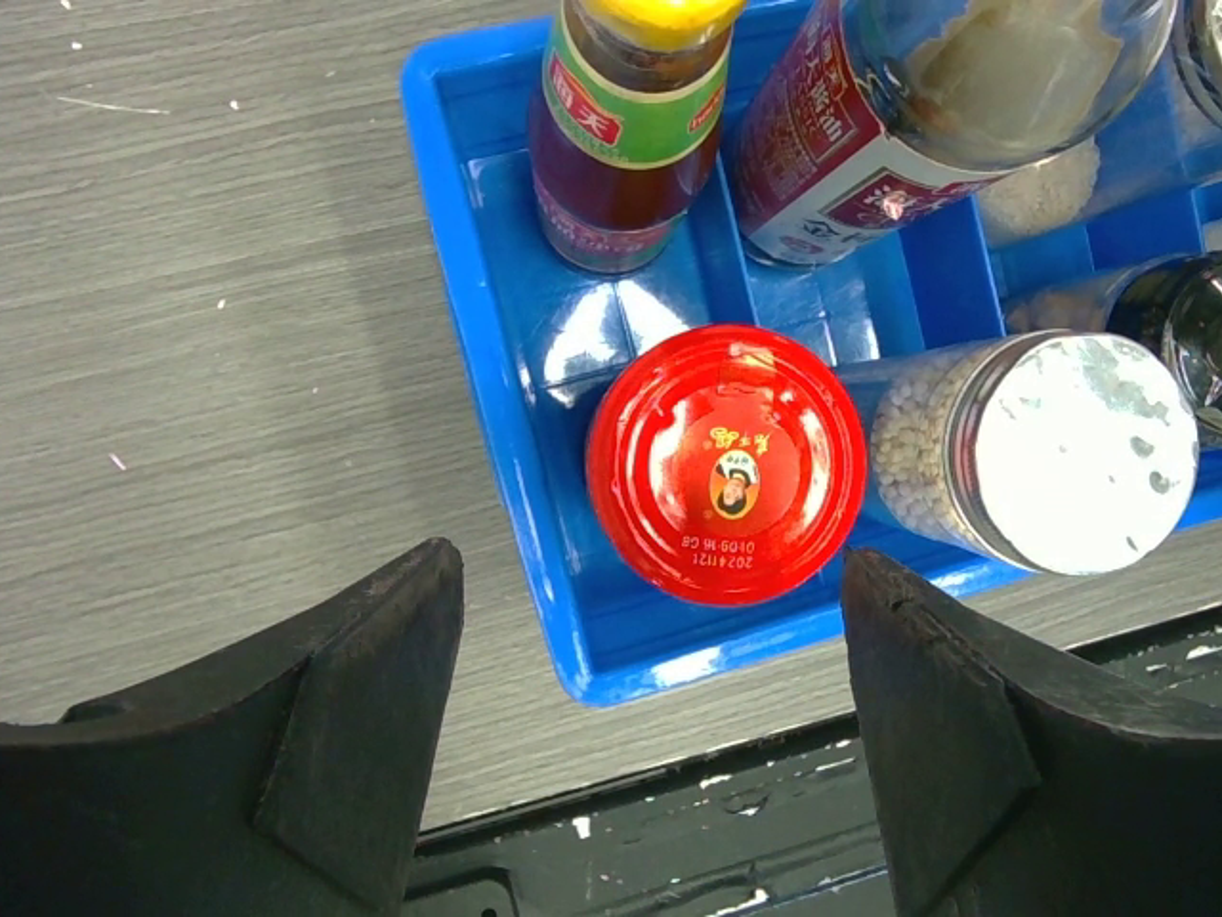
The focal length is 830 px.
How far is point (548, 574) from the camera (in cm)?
24.3
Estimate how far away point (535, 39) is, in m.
0.232
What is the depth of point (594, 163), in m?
0.194
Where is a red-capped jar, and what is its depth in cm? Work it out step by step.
Location: (726, 463)
Endpoints: (653, 349), (802, 582)
Span in pixels = sqrt((802 - 653)^2 + (582 - 349)^2) = 277 px
Physical span ≈ 6.5 cm
Distance = focal length * physical span / span in pixels = 830 * 6.5 / 277 = 19.5 cm
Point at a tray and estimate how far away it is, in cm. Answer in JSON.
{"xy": [552, 325], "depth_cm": 31.8}
